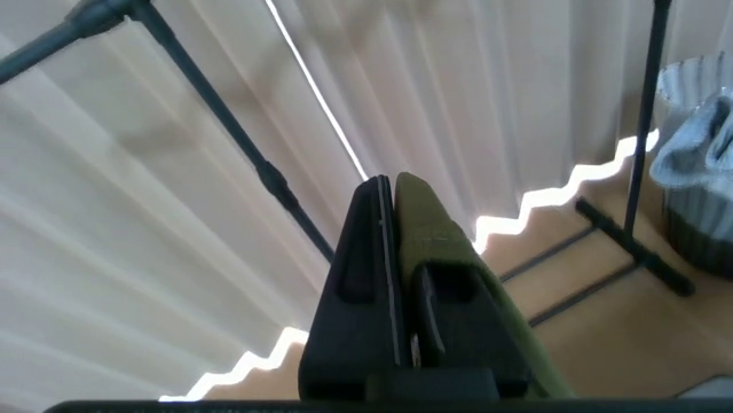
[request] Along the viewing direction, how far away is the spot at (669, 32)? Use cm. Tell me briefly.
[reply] The distance from the camera to the spot at (669, 32) is 98.6 centimeters.
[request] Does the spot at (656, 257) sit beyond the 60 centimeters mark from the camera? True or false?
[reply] true
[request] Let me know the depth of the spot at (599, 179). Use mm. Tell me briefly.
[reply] In camera coordinates, the spot at (599, 179) has a depth of 1223 millimeters.
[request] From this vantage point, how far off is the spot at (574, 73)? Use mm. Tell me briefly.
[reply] The estimated depth of the spot at (574, 73) from the camera is 990 millimeters.
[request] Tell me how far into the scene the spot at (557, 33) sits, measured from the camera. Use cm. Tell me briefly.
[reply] From the lens, the spot at (557, 33) is about 90.3 centimeters away.
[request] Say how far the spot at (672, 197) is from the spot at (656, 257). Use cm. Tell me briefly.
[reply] Taking depth into account, the spot at (672, 197) and the spot at (656, 257) are 16.9 centimeters apart.
